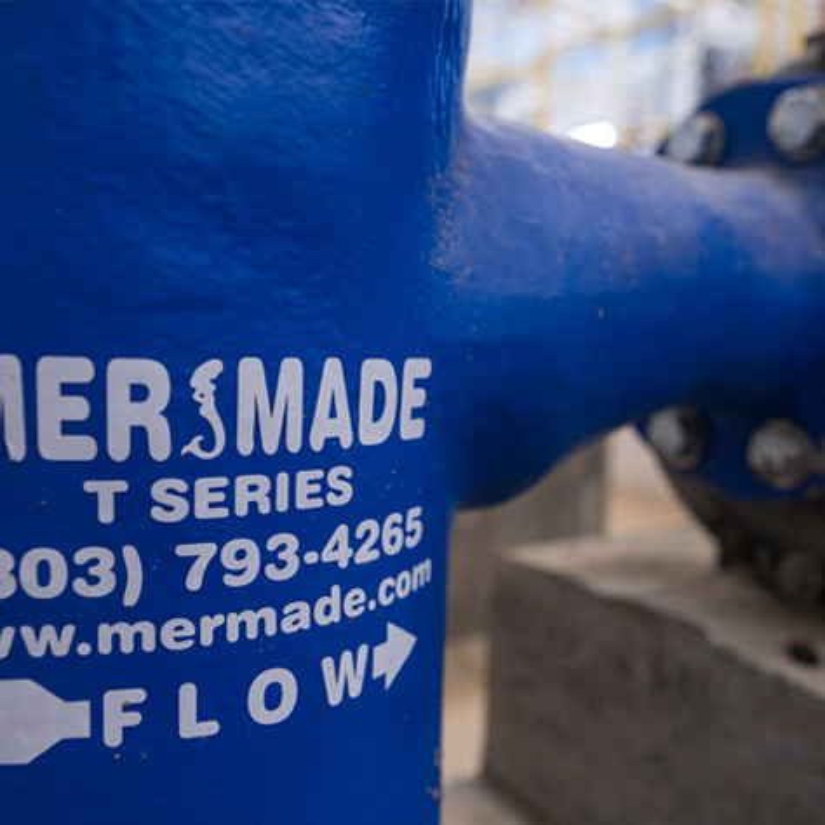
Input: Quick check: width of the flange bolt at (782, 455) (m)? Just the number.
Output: 0.038
